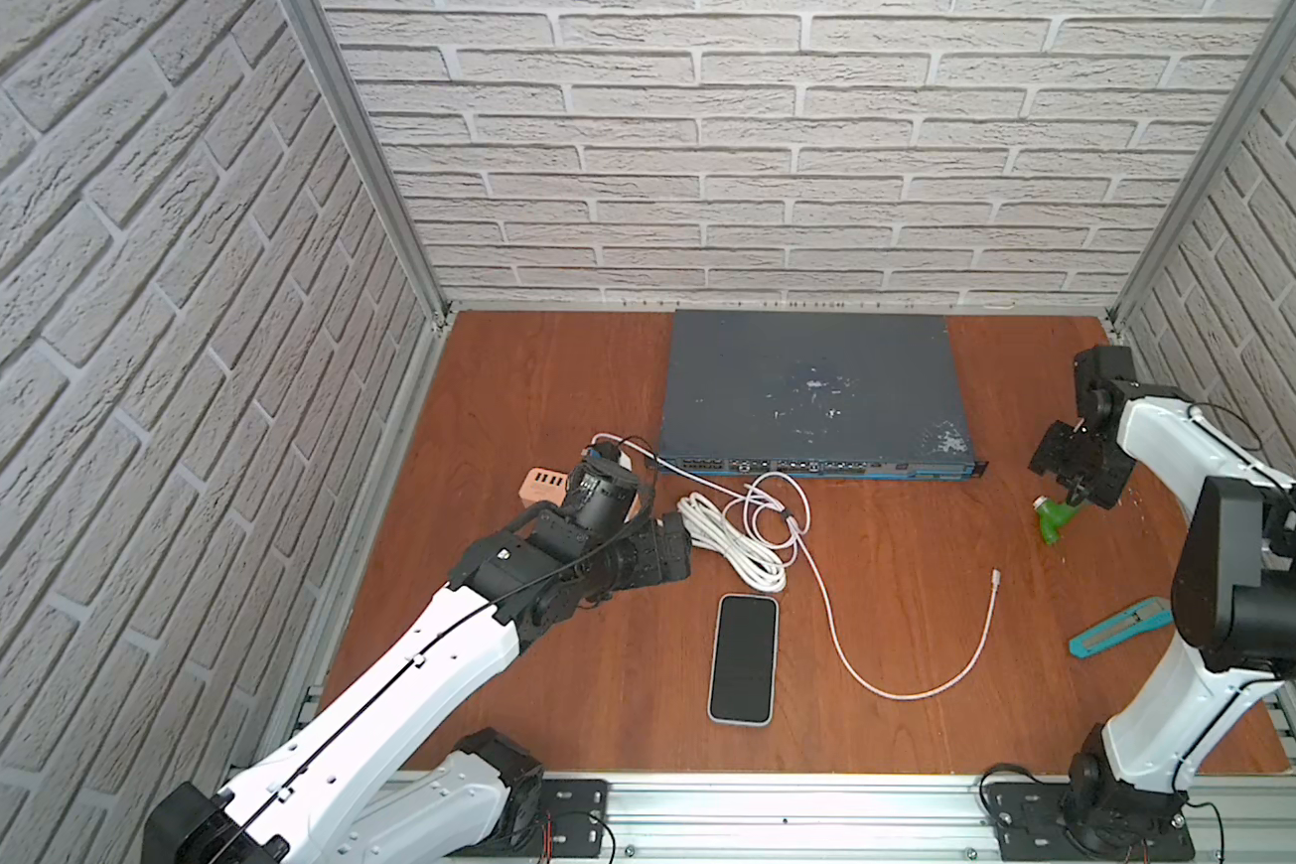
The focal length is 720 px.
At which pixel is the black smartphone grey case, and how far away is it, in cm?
(743, 686), 83.6 cm
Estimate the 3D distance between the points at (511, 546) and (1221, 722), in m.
0.57
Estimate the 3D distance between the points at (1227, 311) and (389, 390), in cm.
124.7
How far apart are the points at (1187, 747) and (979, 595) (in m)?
0.33
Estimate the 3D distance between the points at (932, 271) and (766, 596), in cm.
62.4
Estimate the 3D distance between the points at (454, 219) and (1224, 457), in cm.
105.7
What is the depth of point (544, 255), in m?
1.19
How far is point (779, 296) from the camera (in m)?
1.26
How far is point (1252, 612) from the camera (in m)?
0.50
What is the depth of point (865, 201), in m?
1.10
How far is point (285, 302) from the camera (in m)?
0.86
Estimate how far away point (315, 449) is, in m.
0.93
